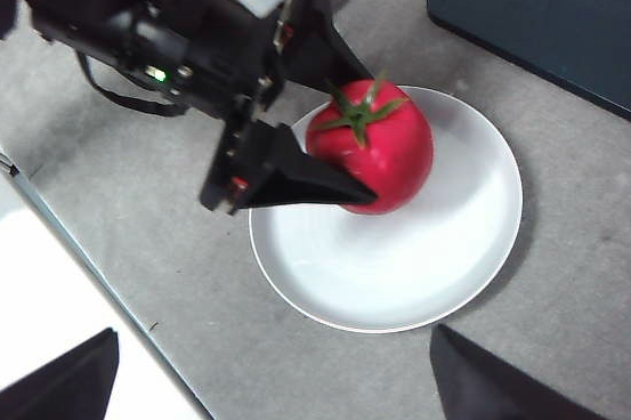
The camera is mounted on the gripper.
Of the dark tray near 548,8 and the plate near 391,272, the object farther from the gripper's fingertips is the dark tray.
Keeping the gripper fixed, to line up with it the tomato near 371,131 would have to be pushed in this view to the left.
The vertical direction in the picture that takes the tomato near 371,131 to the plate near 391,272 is down.
